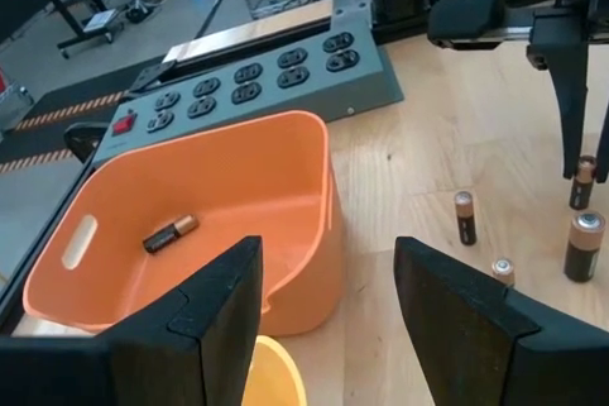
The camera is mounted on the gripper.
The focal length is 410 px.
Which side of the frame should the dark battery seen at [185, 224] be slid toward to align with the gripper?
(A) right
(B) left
A
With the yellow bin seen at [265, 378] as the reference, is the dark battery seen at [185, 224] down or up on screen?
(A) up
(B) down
A
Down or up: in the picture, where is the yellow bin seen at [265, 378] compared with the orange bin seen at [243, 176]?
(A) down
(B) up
A
